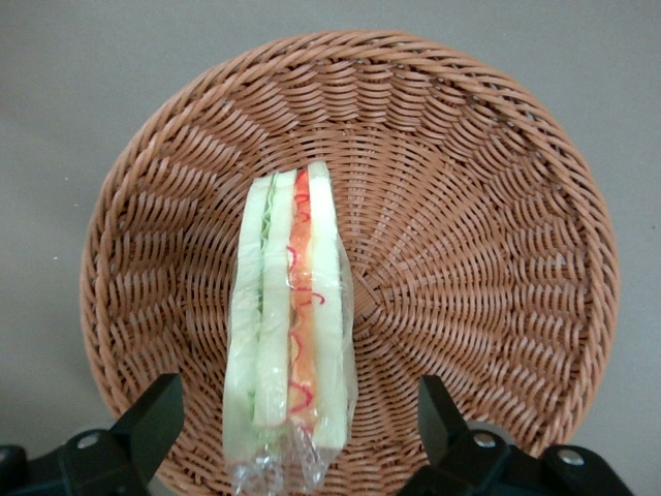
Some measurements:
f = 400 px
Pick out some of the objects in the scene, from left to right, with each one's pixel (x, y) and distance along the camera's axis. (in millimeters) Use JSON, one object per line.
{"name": "wrapped sandwich", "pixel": [290, 389], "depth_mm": 154}
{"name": "brown wicker basket", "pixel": [478, 240], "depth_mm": 254}

